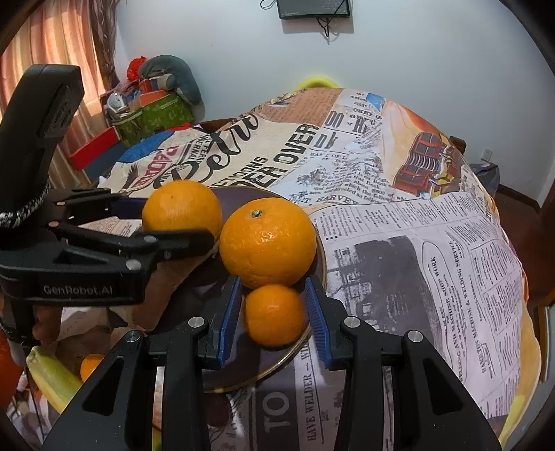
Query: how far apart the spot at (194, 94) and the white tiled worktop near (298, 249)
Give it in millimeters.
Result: Not in the image.
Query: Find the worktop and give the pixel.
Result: (434, 242)
